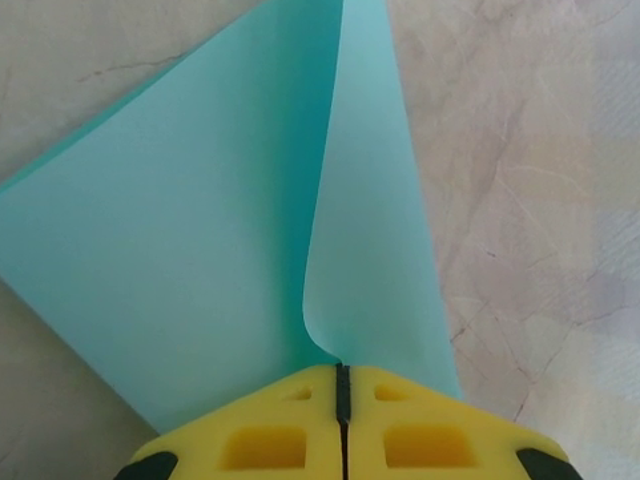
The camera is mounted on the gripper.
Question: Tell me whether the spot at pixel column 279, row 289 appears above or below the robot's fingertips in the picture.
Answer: above

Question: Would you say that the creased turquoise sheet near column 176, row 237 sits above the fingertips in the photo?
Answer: yes

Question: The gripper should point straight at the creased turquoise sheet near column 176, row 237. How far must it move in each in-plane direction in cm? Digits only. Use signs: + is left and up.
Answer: [+2.4, +3.5]

